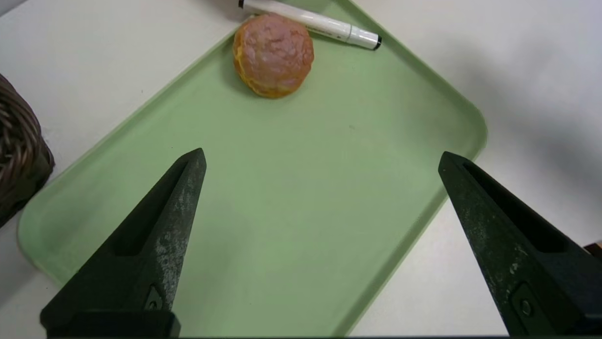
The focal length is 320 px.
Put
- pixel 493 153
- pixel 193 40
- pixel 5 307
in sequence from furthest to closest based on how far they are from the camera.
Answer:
pixel 493 153, pixel 193 40, pixel 5 307

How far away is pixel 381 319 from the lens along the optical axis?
0.919ft

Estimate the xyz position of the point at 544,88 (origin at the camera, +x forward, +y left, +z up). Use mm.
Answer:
(367, -284, 95)

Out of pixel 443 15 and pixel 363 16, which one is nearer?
pixel 363 16

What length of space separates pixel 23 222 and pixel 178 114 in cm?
15.1

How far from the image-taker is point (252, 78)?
0.929 feet

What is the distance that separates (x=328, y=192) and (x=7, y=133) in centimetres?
23.3

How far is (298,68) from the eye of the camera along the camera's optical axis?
0.28 meters

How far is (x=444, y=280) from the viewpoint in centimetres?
29.7

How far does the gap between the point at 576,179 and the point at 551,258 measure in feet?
1.20

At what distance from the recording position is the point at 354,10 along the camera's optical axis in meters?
0.35

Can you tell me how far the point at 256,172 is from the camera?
293mm

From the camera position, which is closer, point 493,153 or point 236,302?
point 236,302

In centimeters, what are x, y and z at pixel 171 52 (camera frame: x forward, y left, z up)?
(31.0, 12.9, 11.6)

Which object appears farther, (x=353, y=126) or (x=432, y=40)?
(x=432, y=40)

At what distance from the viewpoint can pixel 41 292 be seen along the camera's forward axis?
0.25 m

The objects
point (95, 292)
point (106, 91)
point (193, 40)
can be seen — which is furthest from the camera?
point (193, 40)

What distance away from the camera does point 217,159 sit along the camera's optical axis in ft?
0.95

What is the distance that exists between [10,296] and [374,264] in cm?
30.0

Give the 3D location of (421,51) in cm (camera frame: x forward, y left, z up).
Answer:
(35.5, -13.6, 13.3)

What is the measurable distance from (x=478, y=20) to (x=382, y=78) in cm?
15.6

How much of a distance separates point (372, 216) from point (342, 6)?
0.23 m

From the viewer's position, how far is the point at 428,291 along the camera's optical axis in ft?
0.96
